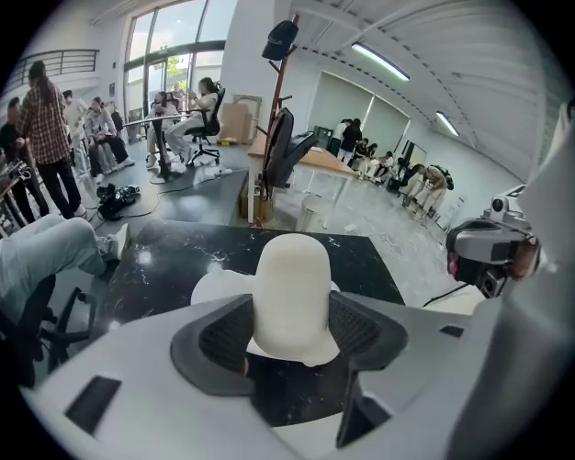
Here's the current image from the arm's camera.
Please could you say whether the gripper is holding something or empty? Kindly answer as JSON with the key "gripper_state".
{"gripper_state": "holding something"}
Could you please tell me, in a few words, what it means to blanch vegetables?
Boil briefly, then cool in ice water.
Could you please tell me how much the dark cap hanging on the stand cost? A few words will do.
Can't tell from the photo.
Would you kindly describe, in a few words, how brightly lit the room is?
Brightly lit, with large windows.
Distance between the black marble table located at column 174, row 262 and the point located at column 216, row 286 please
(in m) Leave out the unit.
0.117
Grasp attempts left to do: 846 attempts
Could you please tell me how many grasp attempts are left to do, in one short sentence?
There are 846 grasp attempts left to do.
